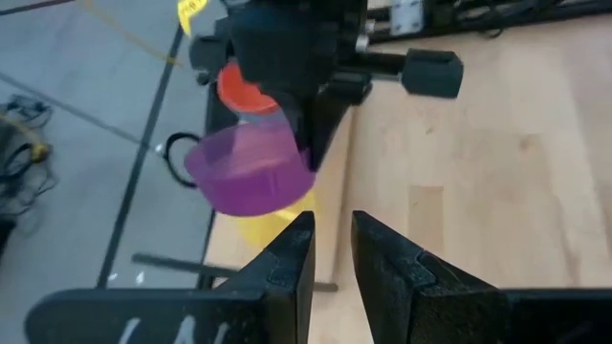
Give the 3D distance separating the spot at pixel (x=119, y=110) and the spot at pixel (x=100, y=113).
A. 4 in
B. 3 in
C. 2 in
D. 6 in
D. 6 in
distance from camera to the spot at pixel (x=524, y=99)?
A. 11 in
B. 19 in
B. 19 in
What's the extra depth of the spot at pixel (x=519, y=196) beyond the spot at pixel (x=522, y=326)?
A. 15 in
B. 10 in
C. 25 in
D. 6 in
A. 15 in
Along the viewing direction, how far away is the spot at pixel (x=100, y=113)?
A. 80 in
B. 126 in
A. 80 in
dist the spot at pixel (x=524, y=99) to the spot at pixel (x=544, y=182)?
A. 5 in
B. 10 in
A. 5 in
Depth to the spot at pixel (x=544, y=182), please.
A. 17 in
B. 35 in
A. 17 in
